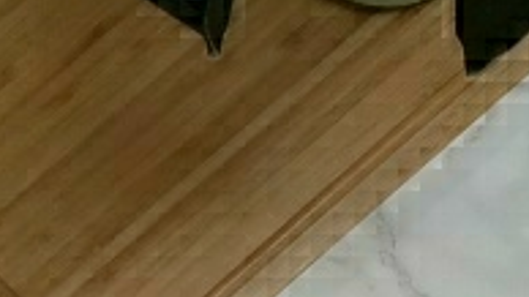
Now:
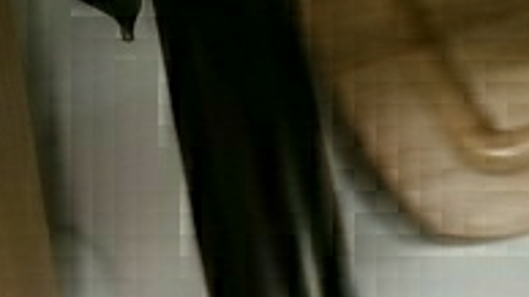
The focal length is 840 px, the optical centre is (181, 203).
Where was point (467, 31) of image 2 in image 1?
out of view
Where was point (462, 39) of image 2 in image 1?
out of view
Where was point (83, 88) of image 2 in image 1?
out of view
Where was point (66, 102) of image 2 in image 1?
out of view
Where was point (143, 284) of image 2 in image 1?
out of view
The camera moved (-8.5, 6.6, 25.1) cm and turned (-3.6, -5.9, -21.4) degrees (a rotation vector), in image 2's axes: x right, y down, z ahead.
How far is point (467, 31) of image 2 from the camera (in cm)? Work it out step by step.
Same point in image 1: out of view, so can't triangulate
Depth ≈ 19.0 cm
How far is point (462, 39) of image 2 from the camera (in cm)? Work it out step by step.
Same point in image 1: out of view, so can't triangulate
Depth ≈ 19.0 cm
